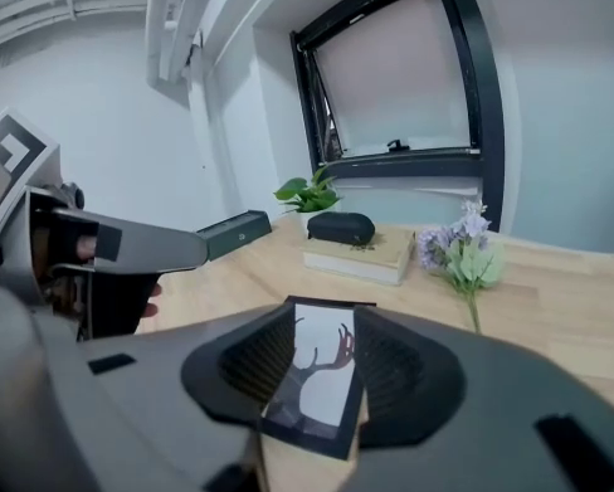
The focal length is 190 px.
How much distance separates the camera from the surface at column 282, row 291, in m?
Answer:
0.376m
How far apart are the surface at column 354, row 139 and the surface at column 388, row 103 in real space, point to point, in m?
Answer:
0.305m
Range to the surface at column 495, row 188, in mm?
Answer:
446mm
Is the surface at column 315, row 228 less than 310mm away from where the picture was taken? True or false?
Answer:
False
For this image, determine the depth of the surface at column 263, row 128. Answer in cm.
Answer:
88.4cm
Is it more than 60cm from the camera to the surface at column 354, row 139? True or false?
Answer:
True
